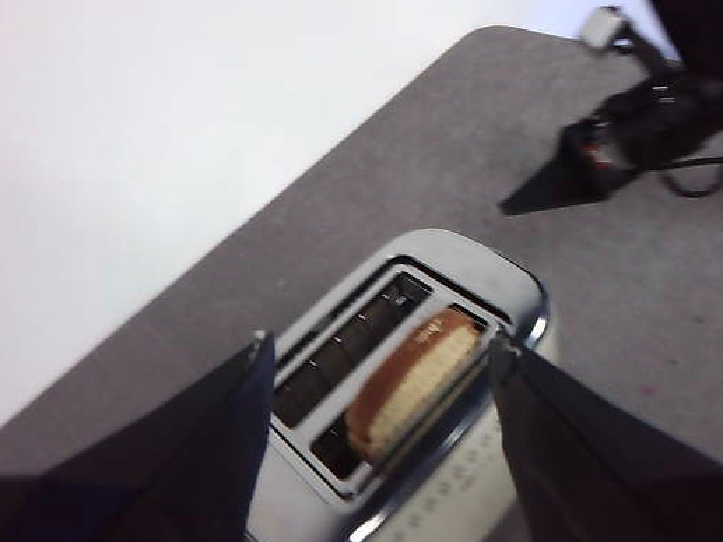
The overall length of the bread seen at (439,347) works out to 5 inches.
